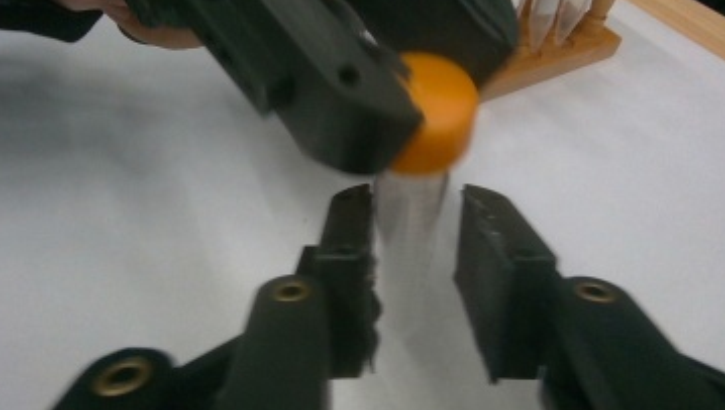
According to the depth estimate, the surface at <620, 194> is 243 millimetres from the camera.
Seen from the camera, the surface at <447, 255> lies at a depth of 222 millimetres.
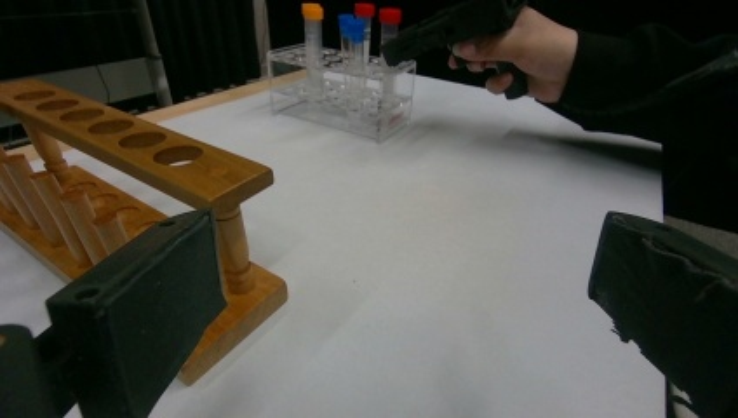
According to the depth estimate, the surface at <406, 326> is 209 millimetres from the camera.
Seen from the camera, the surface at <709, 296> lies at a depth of 62 millimetres.
